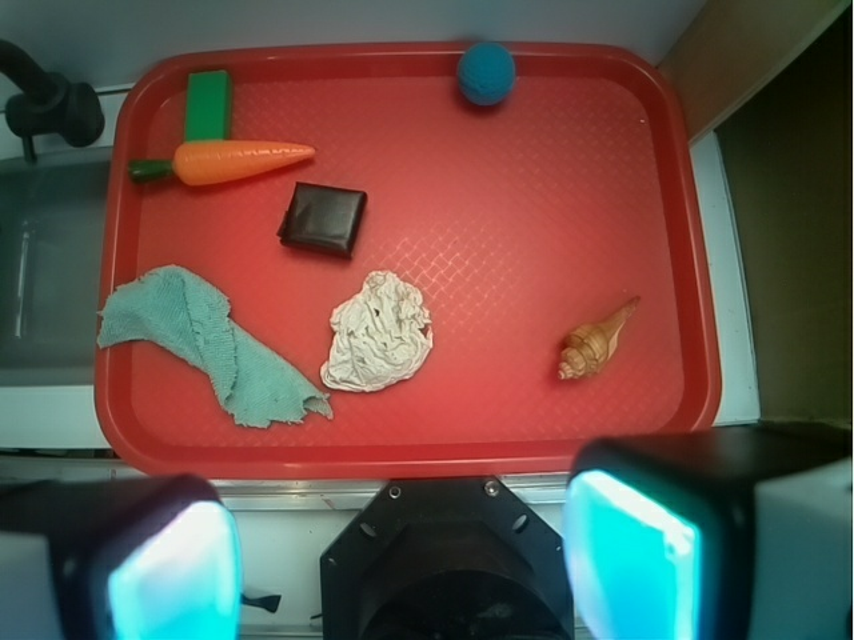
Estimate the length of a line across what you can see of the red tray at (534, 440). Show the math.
Actual size ≈ 40.2 cm
Opposite edges: (103, 267), (703, 253)
Size in pixels = √((703 - 103)² + (267 - 253)²) = 600 px
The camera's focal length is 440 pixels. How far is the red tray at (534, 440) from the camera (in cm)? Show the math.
Distance = focal length · actual size / size in pixels = 440 · 40.2 / 600 = 29.5 cm
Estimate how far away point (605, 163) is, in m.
0.312
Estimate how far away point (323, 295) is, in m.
0.296
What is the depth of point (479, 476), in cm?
26.7
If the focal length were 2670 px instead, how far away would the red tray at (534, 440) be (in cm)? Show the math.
Distance = focal length · actual size / size in pixels = 2670 · 40.2 / 600 = 178.9 cm
